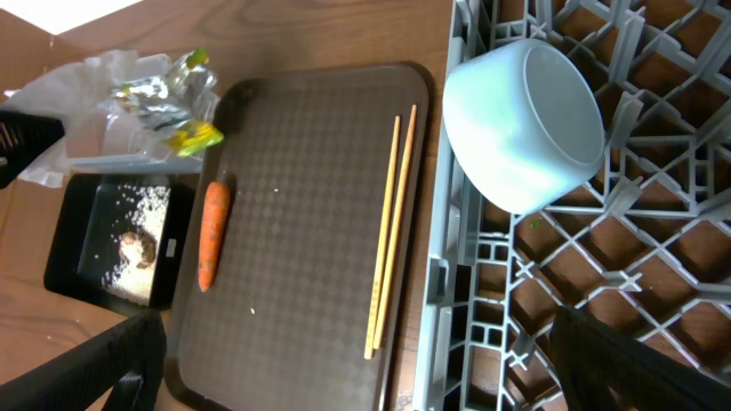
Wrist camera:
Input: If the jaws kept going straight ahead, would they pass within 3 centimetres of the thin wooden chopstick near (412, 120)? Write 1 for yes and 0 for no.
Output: 0
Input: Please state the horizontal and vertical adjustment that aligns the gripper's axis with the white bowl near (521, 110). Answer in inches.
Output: right: 3.5 inches, up: 1.3 inches
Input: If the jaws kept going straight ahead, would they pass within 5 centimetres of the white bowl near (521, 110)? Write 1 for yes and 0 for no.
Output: 0
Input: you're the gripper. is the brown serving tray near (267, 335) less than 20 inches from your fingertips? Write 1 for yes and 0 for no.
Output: 1
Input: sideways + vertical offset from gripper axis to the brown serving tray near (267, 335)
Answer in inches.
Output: left: 4.1 inches, down: 9.1 inches
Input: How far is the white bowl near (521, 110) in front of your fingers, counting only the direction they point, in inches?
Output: about 5.5 inches
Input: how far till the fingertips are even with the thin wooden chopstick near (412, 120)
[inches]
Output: about 11.8 inches
